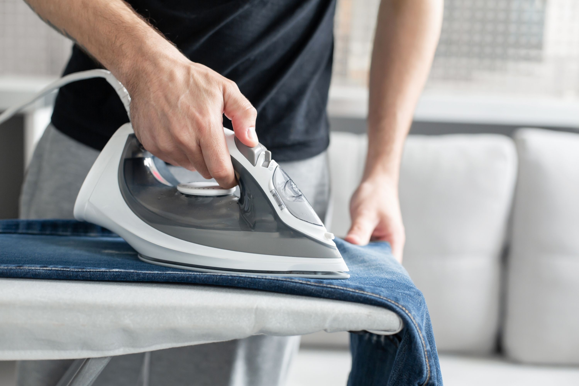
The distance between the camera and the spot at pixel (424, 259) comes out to 146.6 centimetres.
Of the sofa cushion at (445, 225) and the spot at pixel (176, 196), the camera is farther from the sofa cushion at (445, 225).
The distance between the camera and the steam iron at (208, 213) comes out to 73.5 centimetres.
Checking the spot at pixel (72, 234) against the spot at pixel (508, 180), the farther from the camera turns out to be the spot at pixel (508, 180).
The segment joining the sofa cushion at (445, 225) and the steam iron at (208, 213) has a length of 84.0 centimetres.
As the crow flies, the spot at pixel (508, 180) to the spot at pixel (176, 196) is 94.4 centimetres.
